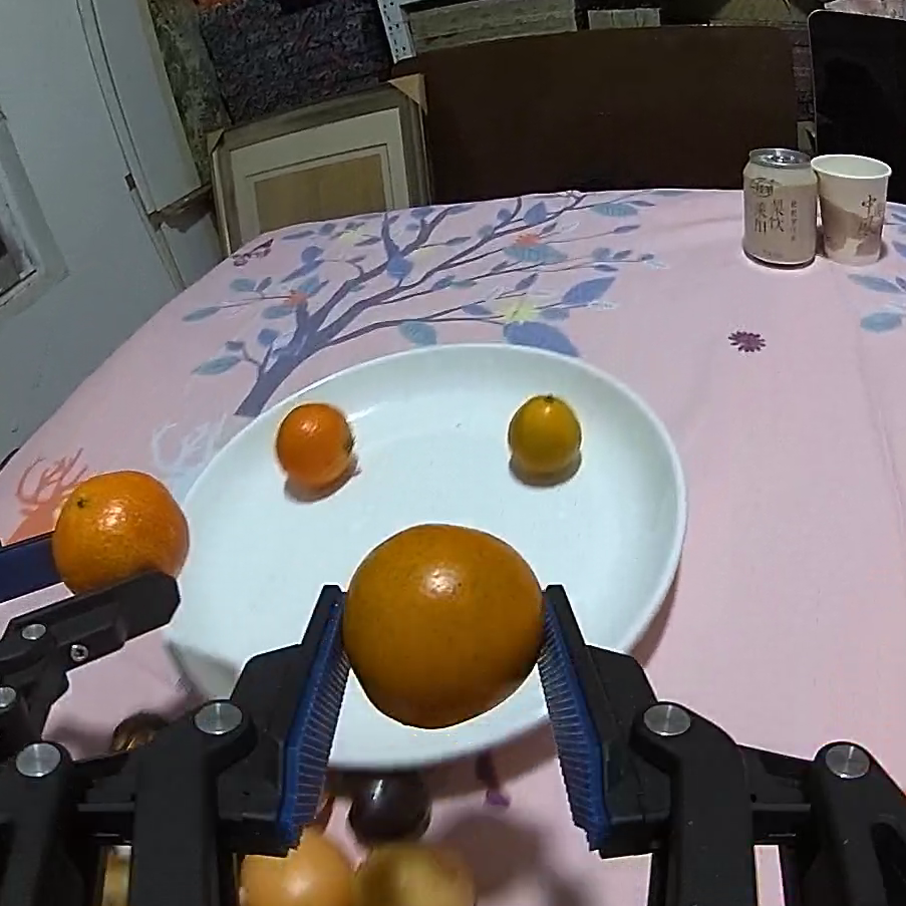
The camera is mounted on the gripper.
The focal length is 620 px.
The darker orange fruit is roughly 1.4 in across.
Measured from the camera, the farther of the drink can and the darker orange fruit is the drink can.
